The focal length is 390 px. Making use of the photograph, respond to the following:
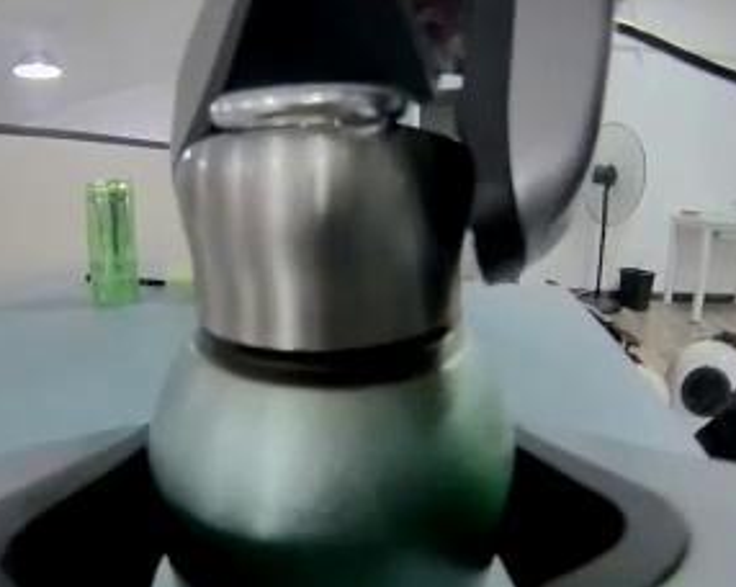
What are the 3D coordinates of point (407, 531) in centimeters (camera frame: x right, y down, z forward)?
(0.9, 5.0, 7.7)

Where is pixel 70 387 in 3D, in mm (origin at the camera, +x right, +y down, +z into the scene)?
(-202, 71, 222)

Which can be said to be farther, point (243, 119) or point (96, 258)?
point (96, 258)

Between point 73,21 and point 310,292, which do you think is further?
point 73,21

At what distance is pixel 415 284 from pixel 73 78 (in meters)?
5.959

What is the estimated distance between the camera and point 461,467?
3.20 inches

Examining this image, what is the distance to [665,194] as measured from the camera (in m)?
2.733

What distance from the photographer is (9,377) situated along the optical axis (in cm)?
21.7

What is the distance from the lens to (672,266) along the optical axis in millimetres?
2829

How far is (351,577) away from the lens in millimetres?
76

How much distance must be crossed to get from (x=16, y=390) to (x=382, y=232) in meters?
0.287

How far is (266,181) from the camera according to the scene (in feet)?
0.208

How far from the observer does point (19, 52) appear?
3087 millimetres

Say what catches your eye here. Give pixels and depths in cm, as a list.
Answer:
- steel lid (320, 232): 6.6 cm

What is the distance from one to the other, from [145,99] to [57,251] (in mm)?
4503

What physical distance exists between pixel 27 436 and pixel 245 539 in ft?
0.616

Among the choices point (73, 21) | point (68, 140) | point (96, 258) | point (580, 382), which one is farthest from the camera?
point (73, 21)

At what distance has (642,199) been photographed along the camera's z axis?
110.51 inches
